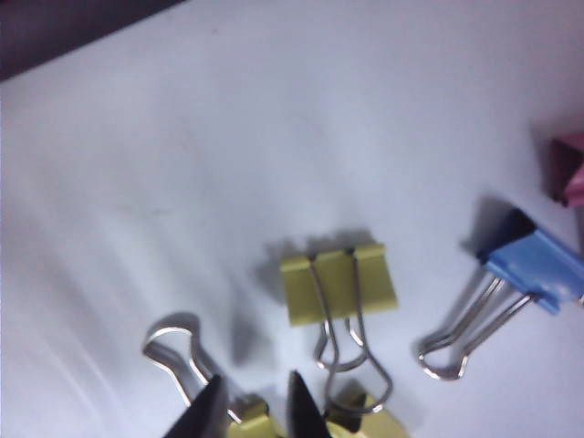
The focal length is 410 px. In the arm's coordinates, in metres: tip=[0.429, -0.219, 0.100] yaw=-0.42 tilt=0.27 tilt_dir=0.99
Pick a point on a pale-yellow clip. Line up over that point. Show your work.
Pale-yellow clip: at (252, 422)
Going straight down, the gripper lands at: (261, 357)
Error right in the picture ≈ -0.003 m
Error up in the picture ≈ -0.019 m
Picture right, in the arm's axes = (cos(yaw), sin(yaw)) = (cos(-0.42), sin(-0.42)) = (0.913, -0.408)
Picture up, in the arm's axes = (-sin(yaw), cos(yaw)) = (0.408, 0.913)
Move = error right × picture right + error up × picture up = -0.003 × (0.913, -0.408) + (-0.019) × (0.408, 0.913) = (-0.010, -0.016) m
Goal = tip + move = (0.429, -0.219) + (-0.010, -0.016) = (0.419, -0.235) m
Distance to move = √((-0.010)² + (-0.016)²) = 0.019 m
Already lined up (within 0.02 m)? 0.019 < 0.02, so yes
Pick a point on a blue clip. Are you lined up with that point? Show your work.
Blue clip: at (538, 270)
Going straight down, the gripper lands at: (261, 357)
Error right in the picture ≈ 0.065 m
Error up in the picture ≈ 0.027 m
Picture right, in the arm's axes = (cos(yaw), sin(yaw)) = (cos(-0.42), sin(-0.42)) = (0.913, -0.408)
Picture up, in the arm's axes = (-sin(yaw), cos(yaw)) = (0.408, 0.913)
Move = error right × picture right + error up × picture up = 0.065 × (0.913, -0.408) + 0.027 × (0.408, 0.913) = (0.070, -0.002) m
Goal = tip + move = (0.429, -0.219) + (0.070, -0.002) = (0.499, -0.221) m
Distance to move = √(0.070² + (-0.002)²) = 0.070 m
Lined up (within 0.02 m)? 0.070 ≥ 0.02, so no
